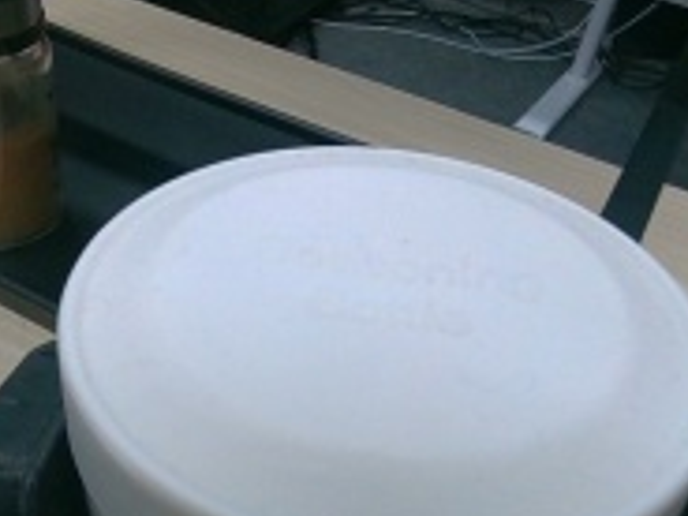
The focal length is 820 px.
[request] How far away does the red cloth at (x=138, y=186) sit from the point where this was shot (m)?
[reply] not visible
